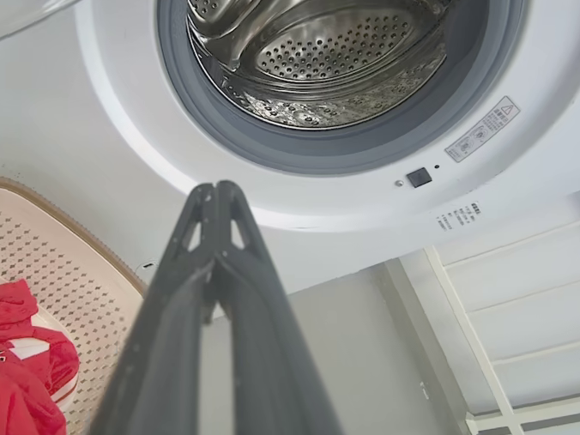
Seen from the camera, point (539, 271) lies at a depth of 1838 mm.
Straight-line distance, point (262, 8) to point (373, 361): 1184 mm.
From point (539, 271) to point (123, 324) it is 1762 mm.
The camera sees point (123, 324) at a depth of 538 mm.
